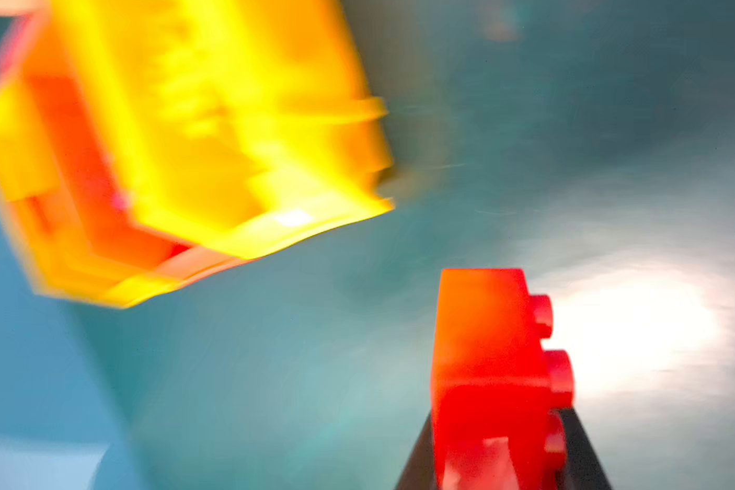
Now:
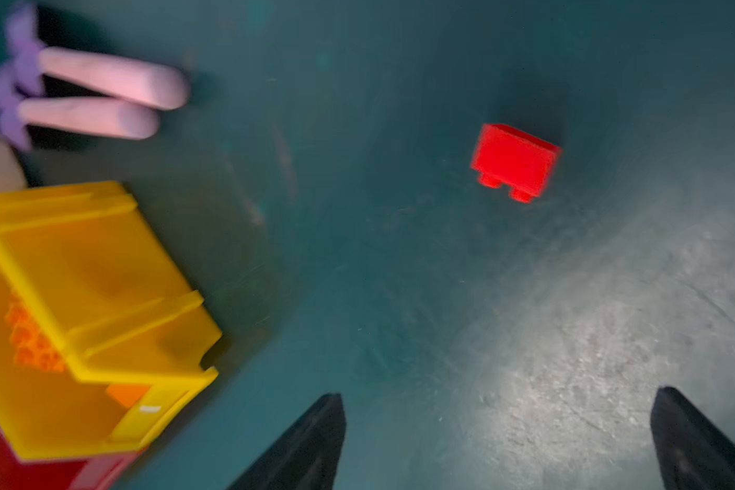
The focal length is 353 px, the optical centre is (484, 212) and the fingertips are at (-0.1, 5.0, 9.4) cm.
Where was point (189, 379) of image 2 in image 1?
[360, 201]
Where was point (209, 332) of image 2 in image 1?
[376, 155]
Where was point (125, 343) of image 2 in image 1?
[304, 128]
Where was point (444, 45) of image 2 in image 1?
out of view
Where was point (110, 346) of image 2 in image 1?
[294, 123]
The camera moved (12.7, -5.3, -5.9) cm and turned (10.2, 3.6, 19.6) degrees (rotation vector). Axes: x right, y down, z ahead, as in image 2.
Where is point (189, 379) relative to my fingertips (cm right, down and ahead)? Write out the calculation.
Same point in image 1: (360, 201)
Lens distortion: small
Corrected for the turn = (360, 201) rotated by (-10.2, -3.6, -19.6) degrees = (347, 312)
Parallax in x = 347 − 189 = 158 px
Pixels from centre = 347 − 484 = -137 px
Depth = (focal length × move right − pixels from centre × move ahead) / parallax = (353 × 12.7 − (-137) × (-5.9)) / 158 = (4483.1 − 808.3) / 158 = 3674.8 / 158 = 23.3 cm
Right of the camera ≈ -19.6 cm
Down from the camera ≈ 10.4 cm
From the fingertips = (right, down, depth) − fingertips = (-19.6, 10.4, 23.3) − (-0.1, 5.0, 9.4) = (-19.5, 5.4, 13.9) cm
Between the fingers? no
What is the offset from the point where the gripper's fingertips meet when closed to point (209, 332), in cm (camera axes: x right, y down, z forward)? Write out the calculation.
Same point in image 1: (376, 155)
Lens distortion: small
Corrected for the turn = (376, 155) rotated by (-10.2, -3.6, -19.6) degrees = (350, 261)
Parallax in x = 350 − 209 = 141 px
Pixels from centre = 350 − 484 = -134 px
Depth = (focal length × move right − pixels from centre × move ahead) / parallax = (353 × 12.7 − (-134) × (-5.9)) / 141 = (4483.1 − 790.6) / 141 = 3692.5 / 141 = 26.2 cm
Right of the camera ≈ -20.5 cm
Down from the camera ≈ 8.4 cm
From the fingertips = (right, down, depth) − fingertips = (-20.5, 8.4, 26.2) − (-0.1, 5.0, 9.4) = (-20.4, 3.4, 16.8) cm
Between the fingers? no
